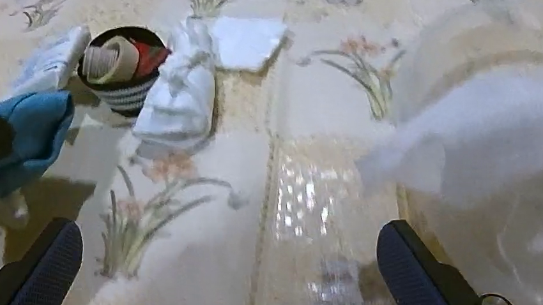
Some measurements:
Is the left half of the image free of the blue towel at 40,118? no
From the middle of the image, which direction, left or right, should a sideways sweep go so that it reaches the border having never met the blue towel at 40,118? right
